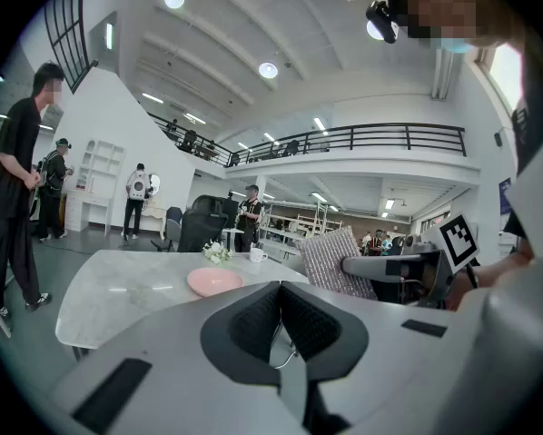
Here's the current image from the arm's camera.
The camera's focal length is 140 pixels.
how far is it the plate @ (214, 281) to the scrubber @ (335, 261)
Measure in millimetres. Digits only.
627
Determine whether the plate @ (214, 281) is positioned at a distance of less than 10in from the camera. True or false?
false
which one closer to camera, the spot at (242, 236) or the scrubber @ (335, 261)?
scrubber @ (335, 261)
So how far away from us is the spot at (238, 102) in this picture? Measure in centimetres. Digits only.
444.3
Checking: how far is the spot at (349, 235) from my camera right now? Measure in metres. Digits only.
0.189
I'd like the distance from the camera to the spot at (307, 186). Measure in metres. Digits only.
4.811
